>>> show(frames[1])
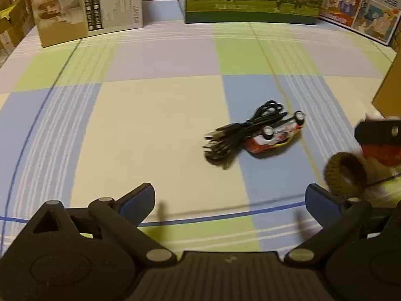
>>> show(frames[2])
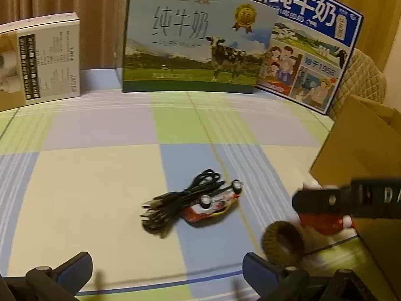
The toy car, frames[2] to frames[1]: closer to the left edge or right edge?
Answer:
right edge
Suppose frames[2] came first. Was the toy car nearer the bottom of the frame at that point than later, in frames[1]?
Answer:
yes
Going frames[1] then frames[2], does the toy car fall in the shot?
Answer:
yes
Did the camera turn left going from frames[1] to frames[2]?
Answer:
no
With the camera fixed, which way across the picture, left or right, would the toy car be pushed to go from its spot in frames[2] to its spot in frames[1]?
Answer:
right
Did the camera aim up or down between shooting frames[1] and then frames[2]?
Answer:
up
